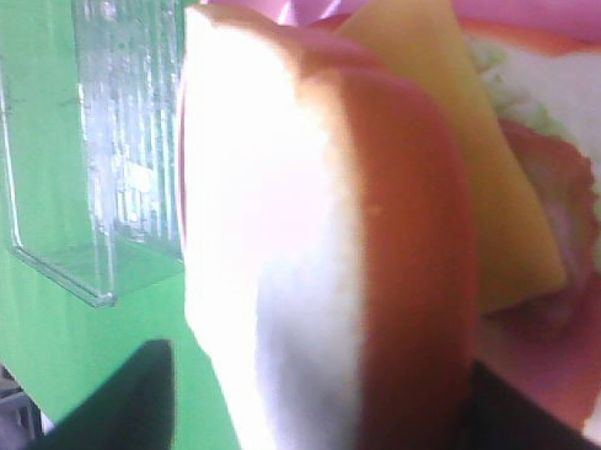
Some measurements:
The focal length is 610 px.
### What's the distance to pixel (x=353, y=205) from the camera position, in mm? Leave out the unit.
89

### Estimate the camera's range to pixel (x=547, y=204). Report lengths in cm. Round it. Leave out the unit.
12

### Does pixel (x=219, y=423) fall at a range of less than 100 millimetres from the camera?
no

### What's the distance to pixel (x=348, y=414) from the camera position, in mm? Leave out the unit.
90

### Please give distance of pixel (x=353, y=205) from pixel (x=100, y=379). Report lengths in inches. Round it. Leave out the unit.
15

